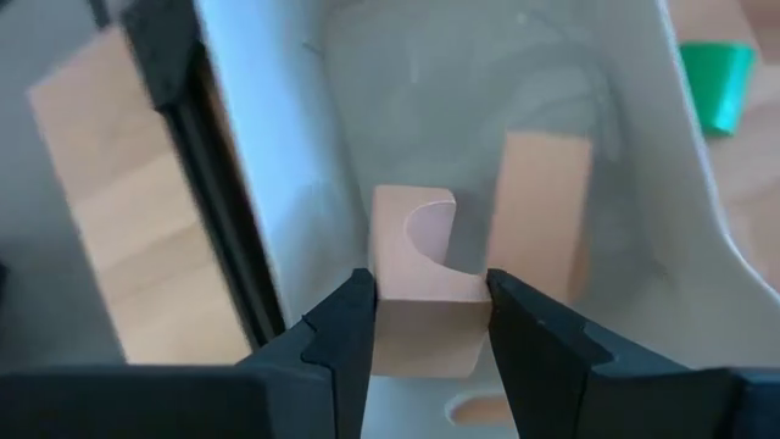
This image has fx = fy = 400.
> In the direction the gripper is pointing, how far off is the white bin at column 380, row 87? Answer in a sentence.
Looking down the gripper's axis, the fingertips are behind the white bin at column 380, row 87 by 11.4 centimetres.
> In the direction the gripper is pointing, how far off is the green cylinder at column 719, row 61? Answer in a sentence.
Looking down the gripper's axis, the fingertips are behind the green cylinder at column 719, row 61 by 6.2 centimetres.
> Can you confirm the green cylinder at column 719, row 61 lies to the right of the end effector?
yes
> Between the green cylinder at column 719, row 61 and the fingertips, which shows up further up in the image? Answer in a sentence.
The green cylinder at column 719, row 61 is further up in the image.
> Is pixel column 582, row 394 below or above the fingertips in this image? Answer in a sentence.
In the image, pixel column 582, row 394 is below the fingertips.
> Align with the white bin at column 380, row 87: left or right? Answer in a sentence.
To center on the white bin at column 380, row 87, the arm must translate left.
